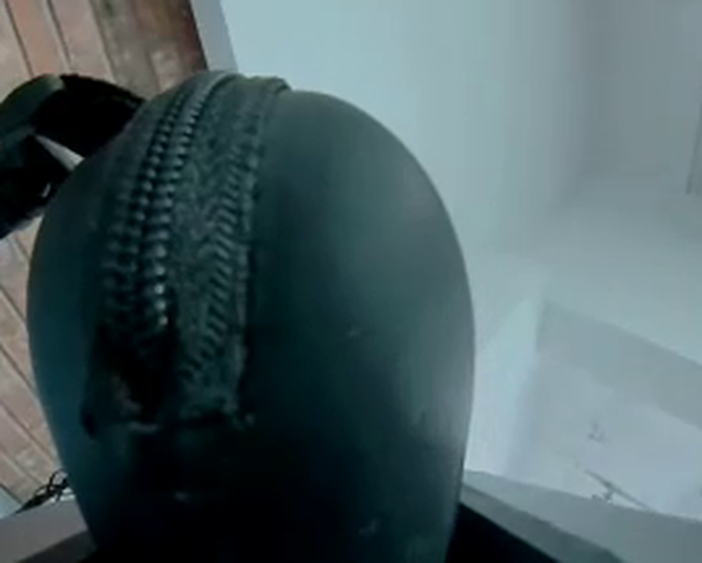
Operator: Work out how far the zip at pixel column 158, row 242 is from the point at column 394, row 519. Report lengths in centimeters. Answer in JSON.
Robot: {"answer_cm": 6.1}
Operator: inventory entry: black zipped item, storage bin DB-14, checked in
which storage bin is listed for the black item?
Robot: it's listed in storage bin DB-14.
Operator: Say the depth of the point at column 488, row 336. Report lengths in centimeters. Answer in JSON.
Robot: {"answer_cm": 95.0}
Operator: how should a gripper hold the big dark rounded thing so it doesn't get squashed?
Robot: gently, by its smooth sides
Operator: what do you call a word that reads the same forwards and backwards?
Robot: a palindrome
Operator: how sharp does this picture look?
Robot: fairly soft and blurry
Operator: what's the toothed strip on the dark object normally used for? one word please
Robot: fastening
